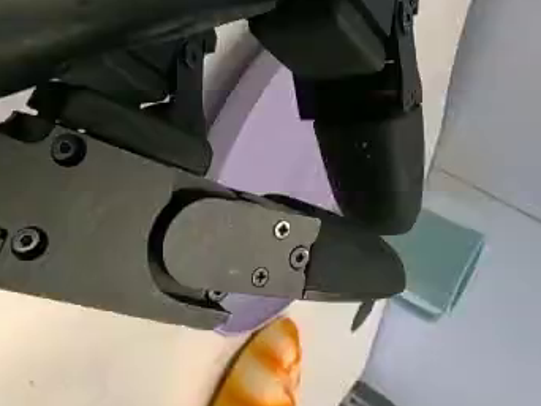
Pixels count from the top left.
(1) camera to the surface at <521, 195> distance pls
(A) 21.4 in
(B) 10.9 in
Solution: (A) 21.4 in
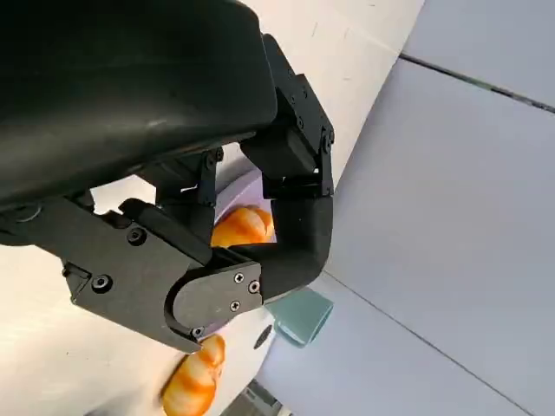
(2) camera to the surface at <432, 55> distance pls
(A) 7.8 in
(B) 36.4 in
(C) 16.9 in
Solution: (C) 16.9 in
